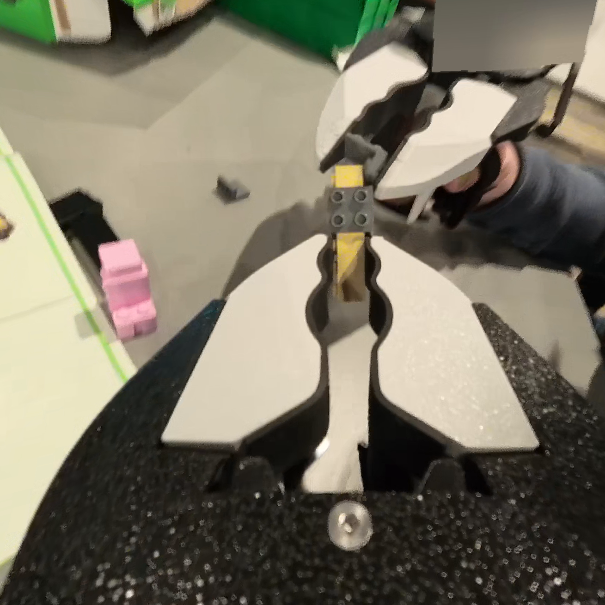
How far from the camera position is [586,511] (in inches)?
2.12

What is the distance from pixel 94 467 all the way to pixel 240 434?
23 millimetres

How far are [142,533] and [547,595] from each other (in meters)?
0.051

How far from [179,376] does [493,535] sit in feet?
0.198

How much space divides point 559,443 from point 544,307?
243 millimetres

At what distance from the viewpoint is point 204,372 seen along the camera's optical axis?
0.080 metres

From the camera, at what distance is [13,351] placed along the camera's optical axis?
168 mm

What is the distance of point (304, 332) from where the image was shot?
88mm

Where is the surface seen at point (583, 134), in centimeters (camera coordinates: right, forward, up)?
(216.5, 249.6, 128.9)

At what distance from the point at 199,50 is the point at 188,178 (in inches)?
8.22

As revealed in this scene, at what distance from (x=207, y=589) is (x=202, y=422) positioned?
26 millimetres

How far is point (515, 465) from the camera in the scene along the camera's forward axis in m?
0.060

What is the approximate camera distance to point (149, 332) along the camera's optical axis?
0.186m

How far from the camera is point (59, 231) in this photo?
0.194 metres

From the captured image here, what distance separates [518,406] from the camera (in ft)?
0.222

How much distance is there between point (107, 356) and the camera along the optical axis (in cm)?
17.5

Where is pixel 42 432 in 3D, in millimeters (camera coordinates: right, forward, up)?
(-93, 155, -46)

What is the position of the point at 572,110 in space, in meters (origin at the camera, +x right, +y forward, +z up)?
(2.329, 2.785, 1.655)
